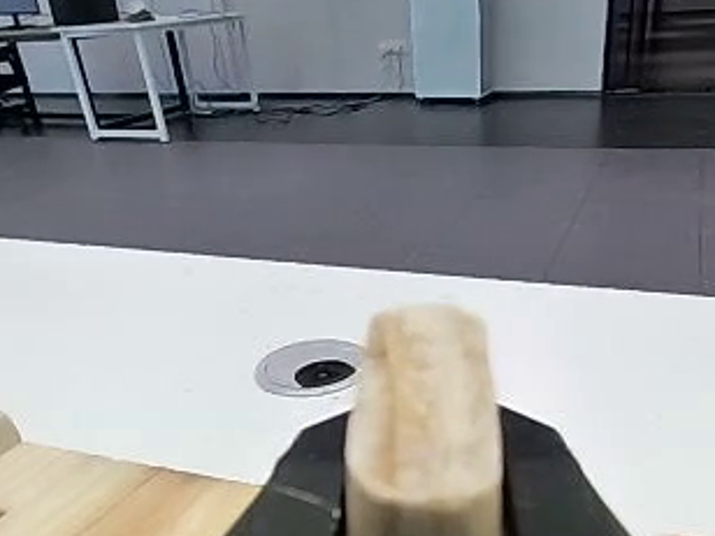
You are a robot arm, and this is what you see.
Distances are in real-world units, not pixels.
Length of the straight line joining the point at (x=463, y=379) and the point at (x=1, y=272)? 491 millimetres
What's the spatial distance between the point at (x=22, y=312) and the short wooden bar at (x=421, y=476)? 423 millimetres
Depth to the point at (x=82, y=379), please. 345 millimetres
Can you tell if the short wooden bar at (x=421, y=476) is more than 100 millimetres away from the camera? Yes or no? no
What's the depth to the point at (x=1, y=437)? 247 millimetres
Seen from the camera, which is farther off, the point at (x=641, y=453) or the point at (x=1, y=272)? the point at (x=1, y=272)
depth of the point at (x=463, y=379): 72 millimetres
